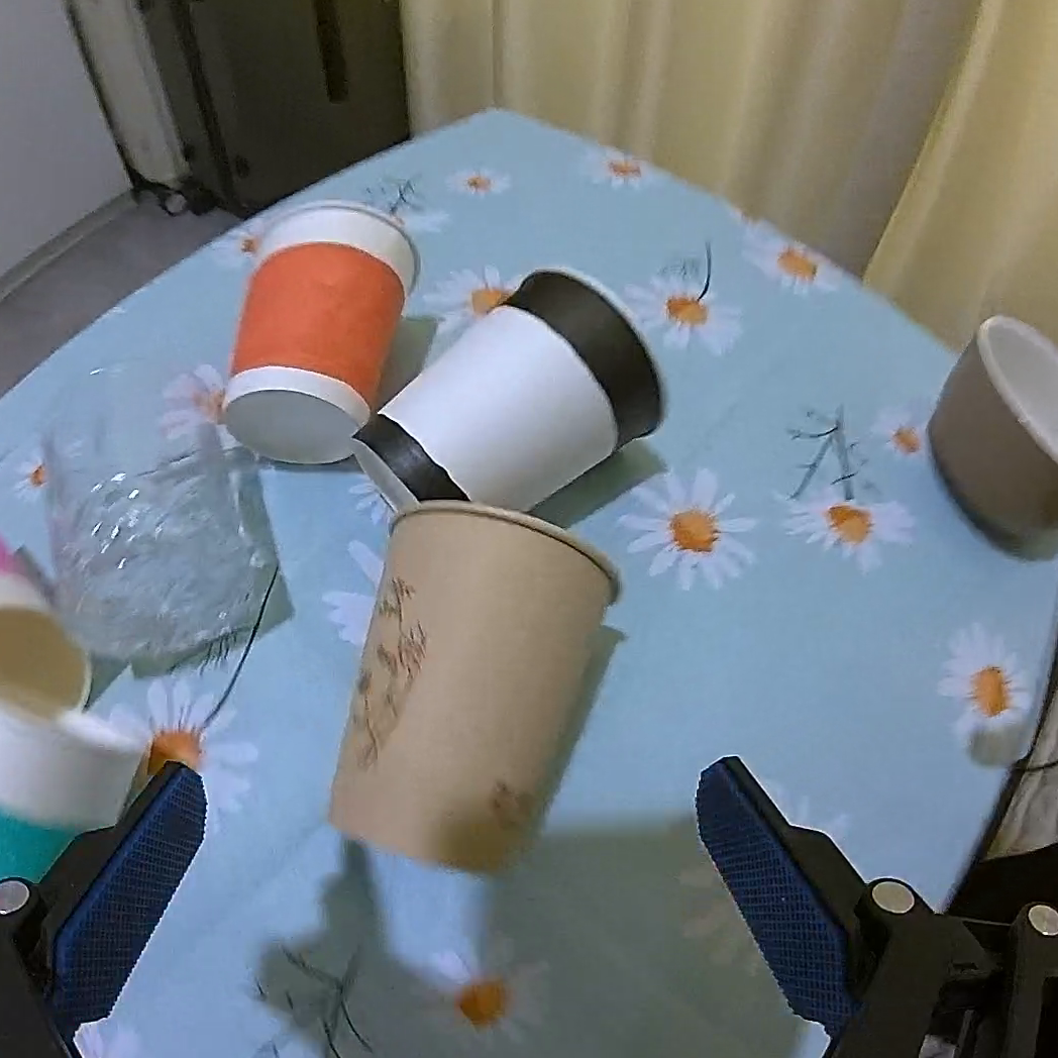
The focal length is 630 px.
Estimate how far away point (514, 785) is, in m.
0.148
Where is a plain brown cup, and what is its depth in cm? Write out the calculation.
Location: (491, 605)
Opposite edges: (426, 860), (516, 513)
Apparent size = √((516 - 426)² + (860 - 513)²) = 358 px
Real size ≈ 8.7 cm
Distance from the camera = focal length · real size / apparent size = 630 · 8.7 / 358 = 15.3 cm
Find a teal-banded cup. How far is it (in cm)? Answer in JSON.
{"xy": [19, 777], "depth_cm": 13.2}
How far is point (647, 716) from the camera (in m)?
0.198
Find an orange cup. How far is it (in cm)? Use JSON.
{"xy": [339, 268], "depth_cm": 20.8}
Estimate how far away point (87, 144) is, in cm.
89.9
